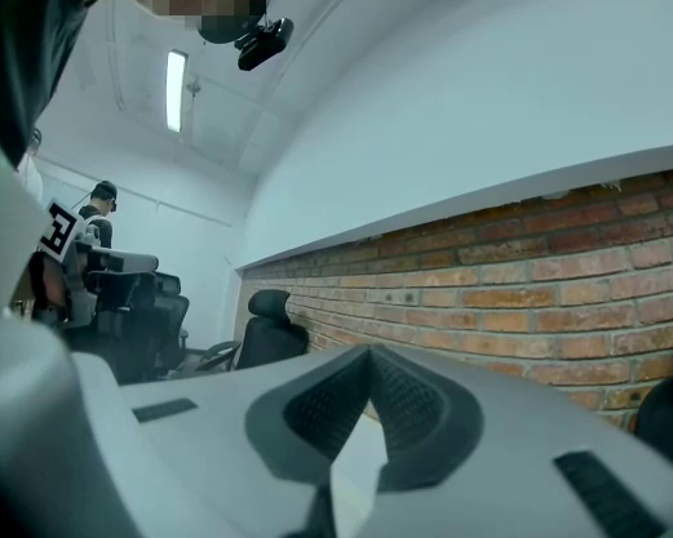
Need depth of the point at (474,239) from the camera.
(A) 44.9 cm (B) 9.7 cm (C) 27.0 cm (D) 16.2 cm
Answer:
A
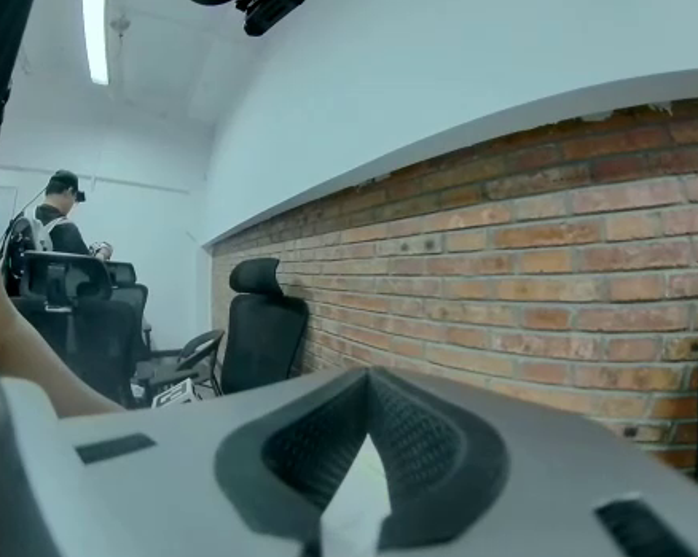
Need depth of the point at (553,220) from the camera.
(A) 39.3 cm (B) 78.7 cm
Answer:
A
